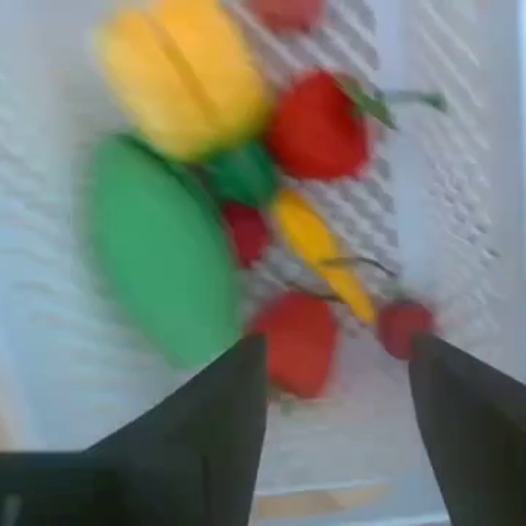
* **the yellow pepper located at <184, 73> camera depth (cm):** 14.8
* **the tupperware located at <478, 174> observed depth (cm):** 19.8
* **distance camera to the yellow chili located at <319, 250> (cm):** 20.0
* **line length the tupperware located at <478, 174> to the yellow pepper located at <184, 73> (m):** 0.124
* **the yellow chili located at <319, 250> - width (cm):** 1.6
